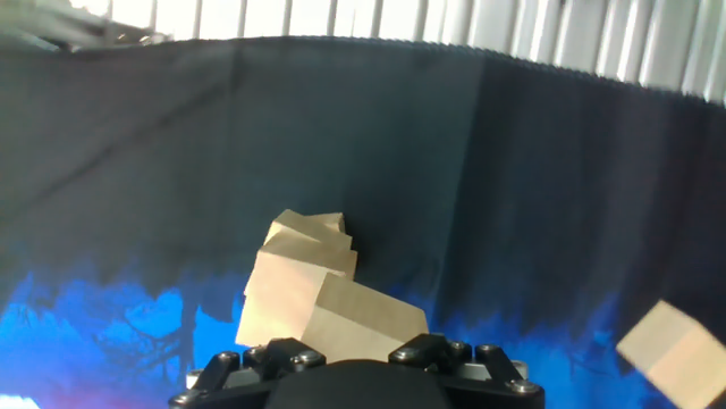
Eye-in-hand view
From the camera's viewpoint, is the spot at pixel column 269, row 307 closer in than the spot at pixel column 619, row 134?
Options: No | Yes
Answer: Yes
Taking 200 millimetres as the threshold, is the spot at pixel column 70, row 140 beyond it from the camera?
Options: No | Yes
Answer: Yes
How much distance lies between the spot at pixel column 269, row 307 and the spot at pixel column 70, row 140, point to point?
Options: 193 millimetres | 299 millimetres | 125 millimetres | 81 millimetres
Answer: 299 millimetres
what depth is the spot at pixel column 6, row 123 at
Options: 993 millimetres | 478 millimetres | 1431 millimetres | 689 millimetres
Answer: 478 millimetres
Given 1000 millimetres, is the spot at pixel column 697, row 289 nearer the camera than that?
Options: Yes | No
Answer: Yes
